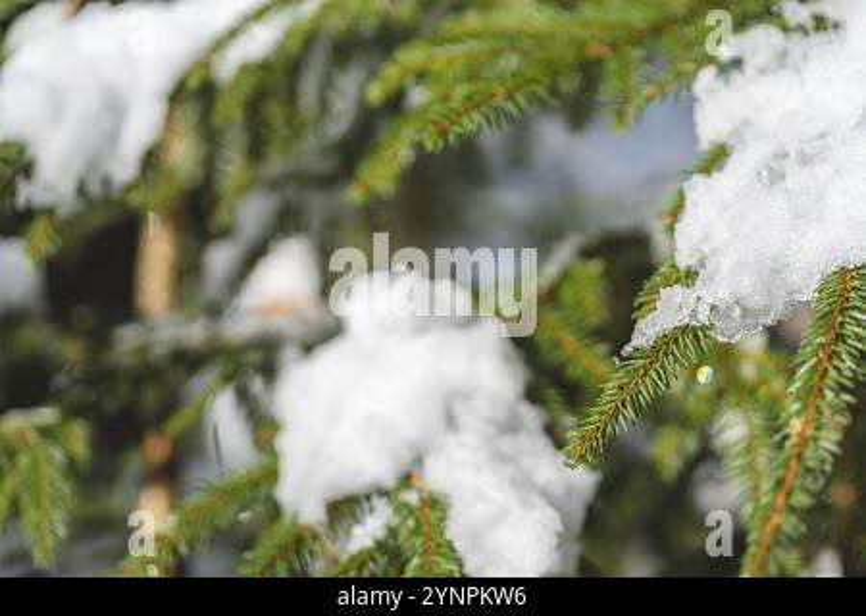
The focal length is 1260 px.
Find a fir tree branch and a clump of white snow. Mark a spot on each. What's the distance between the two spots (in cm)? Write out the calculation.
Fir tree branch: at (206, 516), depth: about 59.9 cm
Clump of white snow: at (430, 432), depth: about 58.9 cm
Difference across the image: about 11.4 cm
Depth difference = 59.9 - 58.9 = 1.0 cm
Total distance = sqrt(difference across the image^2 + depth difference^2) = sqrt(11.4^2 + 1.0^2) = 11.4 cm
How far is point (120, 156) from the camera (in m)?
0.67
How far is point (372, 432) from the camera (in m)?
0.59
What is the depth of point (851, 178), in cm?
45.8
